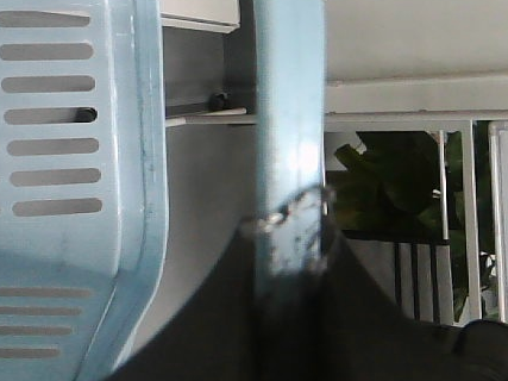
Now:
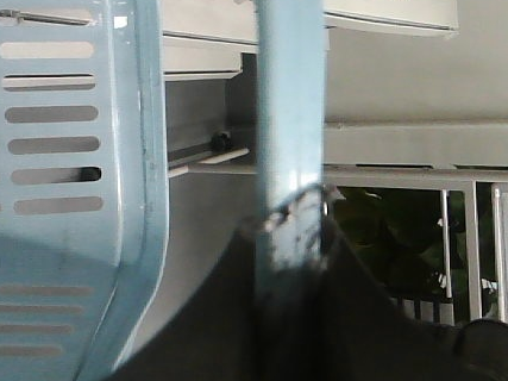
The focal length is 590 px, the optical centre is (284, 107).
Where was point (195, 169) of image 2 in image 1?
[193, 121]
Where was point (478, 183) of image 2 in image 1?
[476, 122]
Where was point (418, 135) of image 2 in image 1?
[416, 89]
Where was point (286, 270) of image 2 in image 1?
moved
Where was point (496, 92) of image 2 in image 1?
[494, 43]
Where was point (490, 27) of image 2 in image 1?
out of view
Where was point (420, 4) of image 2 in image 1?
out of view
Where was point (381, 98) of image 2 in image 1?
[379, 53]
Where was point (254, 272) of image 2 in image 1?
on the gripper
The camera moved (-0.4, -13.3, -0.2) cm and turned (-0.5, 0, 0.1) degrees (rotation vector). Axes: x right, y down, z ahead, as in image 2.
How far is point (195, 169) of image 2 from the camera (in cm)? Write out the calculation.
Match in image 1: (193, 121)
Lens distortion: small
Corrected for the turn = (193, 121) rotated by (0.5, 0, -0.1) degrees = (193, 116)
Disparity in y = 116 − 169 = -53 px
Pixels from centre = 116 − 107 = 9 px
Depth = (focal length × move down − pixels from centre × move ahead) / disparity = (590 × (-13.3) − 9 × (-0.2)) / (-53) = (-7847 − (-1.8)) / (-53) = -7845.2 / (-53) = 148.0 cm
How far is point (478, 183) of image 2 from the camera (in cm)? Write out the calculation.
Match in image 1: (476, 122)
Lens distortion: small
Corrected for the turn = (476, 122) rotated by (0.5, 0, -0.1) degrees = (476, 117)
Disparity in y = 117 − 183 = -66 px
Pixels from centre = 117 − 107 = 10 px
Depth = (focal length × move down − pixels from centre × move ahead) / disparity = (590 × (-13.3) − 10 × (-0.2)) / (-66) = (-7847 − (-2)) / (-66) = -7845 / (-66) = 118.9 cm
